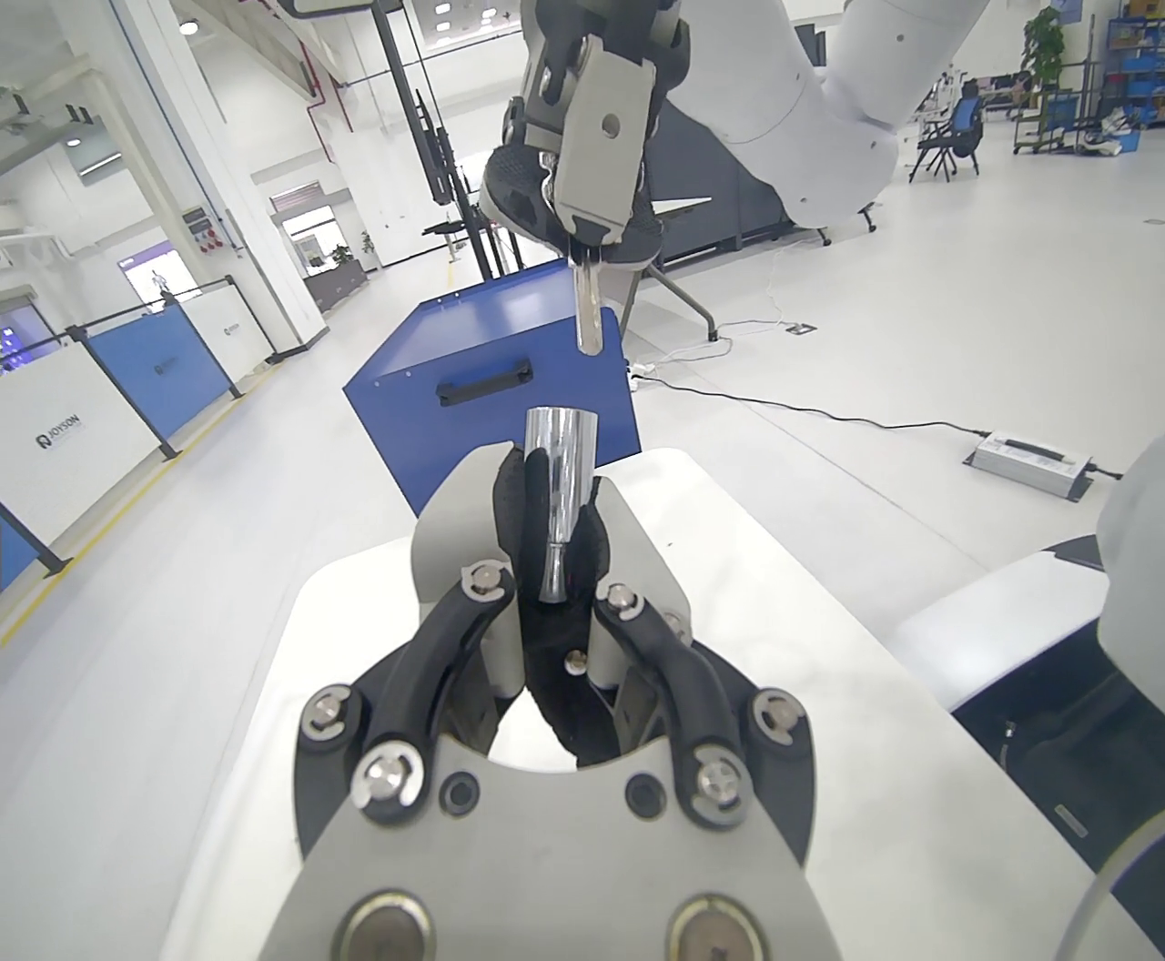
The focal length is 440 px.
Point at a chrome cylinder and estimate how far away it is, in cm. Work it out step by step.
Position in the image: (564, 435)
Edge pixels: (550, 602), (563, 407)
Size in the image = √((563 - 550)² + (602 - 407)²) = 195 px
Physical size ≈ 5.1 cm
Depth = focal length · physical size / size in the image = 440 · 5.1 / 195 = 11.5 cm
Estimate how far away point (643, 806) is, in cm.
6.1
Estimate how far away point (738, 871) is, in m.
0.051
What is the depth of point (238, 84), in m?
4.598
